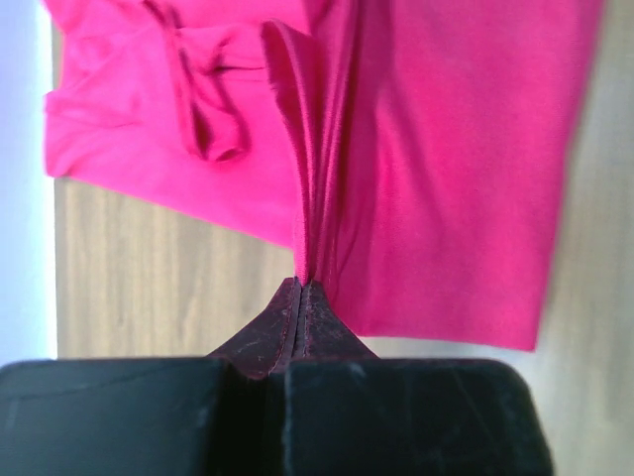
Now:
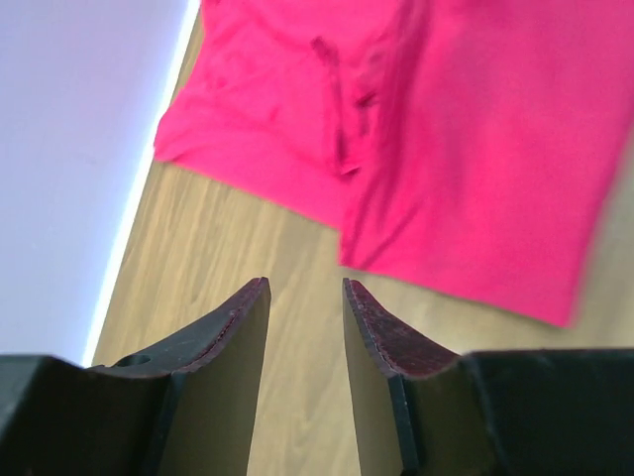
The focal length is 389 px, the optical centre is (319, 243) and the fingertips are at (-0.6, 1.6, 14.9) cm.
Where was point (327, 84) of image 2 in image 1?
[172, 55]
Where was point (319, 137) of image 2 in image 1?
[175, 120]
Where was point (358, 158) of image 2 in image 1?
[225, 138]
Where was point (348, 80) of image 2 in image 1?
[191, 45]
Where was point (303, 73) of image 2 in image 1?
[151, 46]
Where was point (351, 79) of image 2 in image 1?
[193, 43]
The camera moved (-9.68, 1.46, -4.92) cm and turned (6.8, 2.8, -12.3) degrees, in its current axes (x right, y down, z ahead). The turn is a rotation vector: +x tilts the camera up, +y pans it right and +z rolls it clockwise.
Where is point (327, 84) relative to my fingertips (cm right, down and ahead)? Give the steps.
Match in image 1: (172, 55)
Lens distortion: small
Without the rotation = (172, 55) rotated by (-6.8, -2.8, 12.3) degrees = (196, 79)
Shift in x = 196 - 327 = -131 px
Pixels from centre = 196 - 319 = -123 px
Depth = (focal length · move right - pixels from centre · move ahead) / shift = (389 · (-9.68) - (-123) · (-4.92)) / (-131) = (-3765.52 - 605.16) / (-131) = -4370.68 / (-131) = 33.4 cm
Right of the camera = (x - centre x) · depth / focal length = (327 - 319) · 33.4 / 389 = 0.7 cm
Down from the camera = (y - centre y) · depth / focal length = (84 - 243) · 33.4 / 389 = -13.7 cm
From the fingertips = (right, down, depth) - fingertips = (0.7, -13.7, 33.4) - (-0.6, 1.6, 14.9) = (1.3, -15.3, 18.5) cm
Between the fingers? no
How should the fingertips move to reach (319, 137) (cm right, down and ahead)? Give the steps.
Match in image 1: (175, 120)
Lens distortion: small
Without the rotation = (175, 120) rotated by (-6.8, -2.8, 12.3) degrees = (183, 138)
Shift in x = 183 - 319 = -136 px
Pixels from centre = 183 - 319 = -136 px
Depth = (focal length · move right - pixels from centre · move ahead) / shift = (389 · (-9.68) - (-136) · (-4.92)) / (-136) = (-3765.52 - 669.12) / (-136) = -4434.64 / (-136) = 32.6 cm
Right of the camera = (x - centre x) · depth / focal length = (319 - 319) · 32.6 / 389 = 0.0 cm
Down from the camera = (y - centre y) · depth / focal length = (137 - 243) · 32.6 / 389 = -8.9 cm
From the fingertips = (right, down, depth) - fingertips = (0.0, -8.9, 32.6) - (-0.6, 1.6, 14.9) = (0.6, -10.5, 17.7) cm
Between the fingers? no
